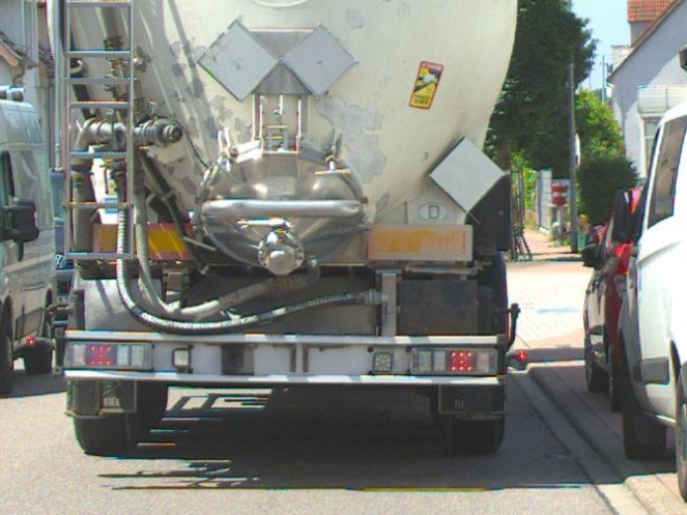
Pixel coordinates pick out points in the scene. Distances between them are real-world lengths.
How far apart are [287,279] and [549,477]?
247 centimetres

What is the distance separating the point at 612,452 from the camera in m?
20.8

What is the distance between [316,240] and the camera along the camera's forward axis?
58.8ft

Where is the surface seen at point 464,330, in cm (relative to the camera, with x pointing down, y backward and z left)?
(37, -1825, -62)

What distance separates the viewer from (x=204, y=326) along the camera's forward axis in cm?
1813

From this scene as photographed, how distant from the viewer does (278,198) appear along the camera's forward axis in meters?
18.0

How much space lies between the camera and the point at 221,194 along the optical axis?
18366mm

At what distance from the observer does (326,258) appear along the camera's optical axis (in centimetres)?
1807

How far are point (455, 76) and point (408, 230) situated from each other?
0.86 m

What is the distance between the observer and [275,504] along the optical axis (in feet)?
57.6

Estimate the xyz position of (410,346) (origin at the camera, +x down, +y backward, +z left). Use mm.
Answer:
(447, -17973, -341)

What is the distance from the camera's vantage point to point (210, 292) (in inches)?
732

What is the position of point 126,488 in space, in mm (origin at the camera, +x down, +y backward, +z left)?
(1183, -18364, 1116)

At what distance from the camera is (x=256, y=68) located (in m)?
17.9
